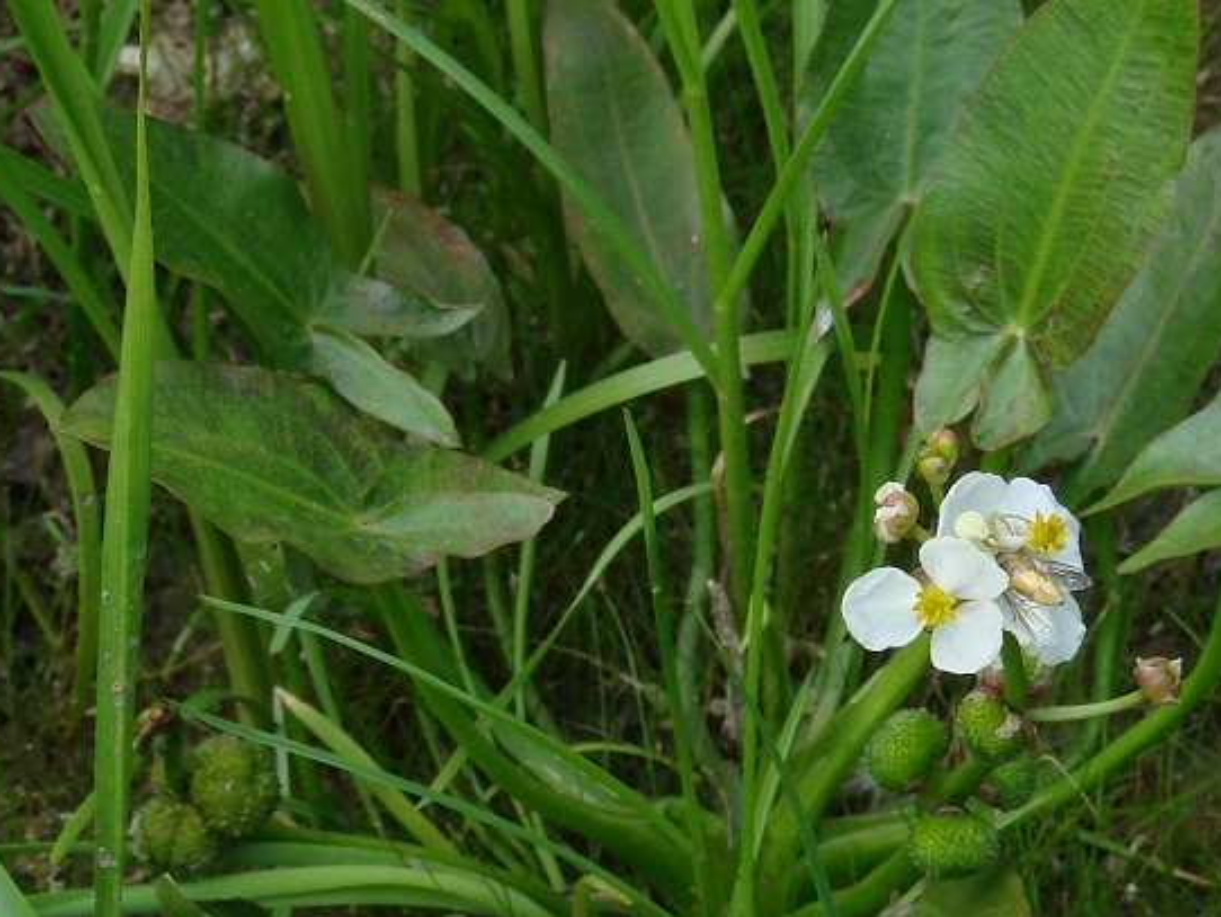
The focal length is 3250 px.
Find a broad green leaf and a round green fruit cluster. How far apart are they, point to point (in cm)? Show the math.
Broad green leaf: at (1055, 183), depth ≈ 53.3 cm
Round green fruit cluster: at (206, 805), depth ≈ 52.8 cm
Difference in the image plane ≈ 17.1 cm
Depth difference = 53.3 − 52.8 = 0.5 cm
Distance = √(difference in the image plane² + depth difference²) = √(17.1² + 0.5²) = 17.1 cm
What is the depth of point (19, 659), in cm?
62.4
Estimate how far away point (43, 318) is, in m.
0.65
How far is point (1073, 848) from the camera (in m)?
0.58
